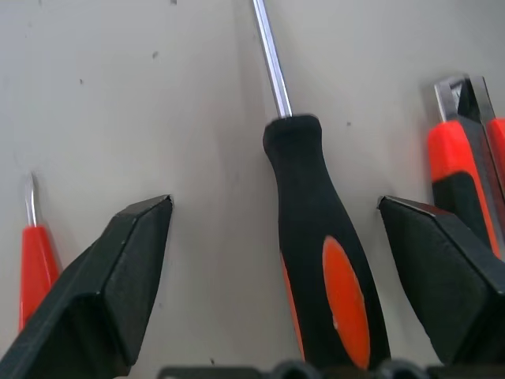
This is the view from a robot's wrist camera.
- Is the black-orange handle at column 323, row 261 the wrong answer to 'which is more to the right in this image, the black-orange handle at column 323, row 261 or the slim orange screwdriver at column 34, row 261?'
- no
- Suppose I mirror this picture across its vertical axis. Would the slim orange screwdriver at column 34, row 261 then appear on the left or right?
- right
